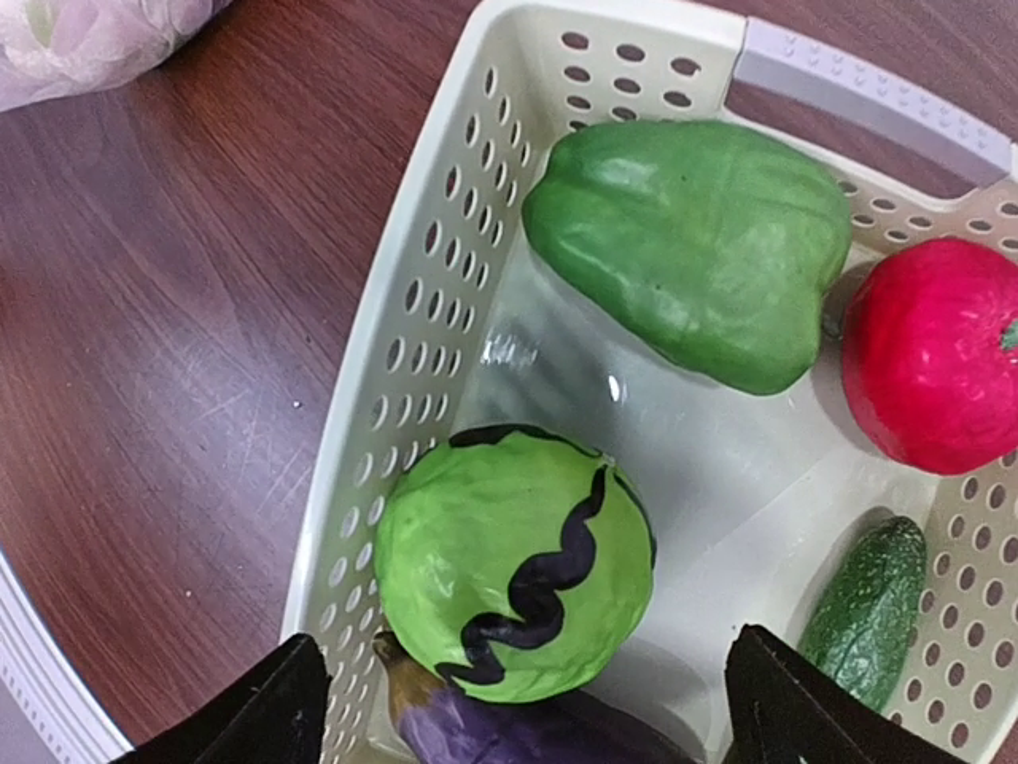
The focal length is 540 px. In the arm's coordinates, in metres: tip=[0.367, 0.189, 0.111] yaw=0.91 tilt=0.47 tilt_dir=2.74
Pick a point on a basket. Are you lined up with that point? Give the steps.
Basket: pixel (438, 384)
Spot straight below the gripper: (540, 614)
Error right in the image ≈ -0.035 m
Error up in the image ≈ 0.056 m
Image right, in the arm's axes = (cos(yaw), sin(yaw)) = (cos(0.91), sin(0.91)) = (0.614, 0.790)
Image up, in the arm's axes = (-sin(yaw), cos(yaw)) = (-0.790, 0.614)
Move = error right × image right + error up × image up = -0.035 × (0.614, 0.790) + 0.056 × (-0.790, 0.614) = (-0.066, 0.007) m
Target = tip + move = (0.367, 0.189) + (-0.066, 0.007) = (0.301, 0.196) m
Distance to move = √((-0.066)² + 0.007²) = 0.066 m
Lined up (within 0.02 m)? 0.066 ≥ 0.02, so no
